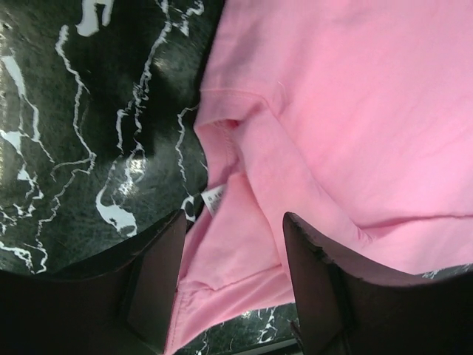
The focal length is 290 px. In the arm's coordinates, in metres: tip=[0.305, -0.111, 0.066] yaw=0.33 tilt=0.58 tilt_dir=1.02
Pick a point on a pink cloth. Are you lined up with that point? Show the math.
Pink cloth: pixel (335, 118)
Going straight down, the gripper lands at: (196, 171)
Offset right in the picture: about 0.112 m
Offset up in the picture: about 0.024 m
Picture right, in the arm's axes = (cos(yaw), sin(yaw)) = (cos(0.33), sin(0.33)) = (0.946, 0.324)
Picture up, in the arm's axes = (-sin(yaw), cos(yaw)) = (-0.324, 0.946)
Move = offset right * picture right + offset up * picture up = 0.112 * (0.946, 0.324) + 0.024 * (-0.324, 0.946) = (0.098, 0.059) m
Target = tip + move = (0.305, -0.111) + (0.098, 0.059) = (0.403, -0.052) m
Length of the move = sqrt(0.098^2 + 0.059^2) = 0.114 m
Lined up (within 0.02 m)? 0.114 >= 0.02, so no
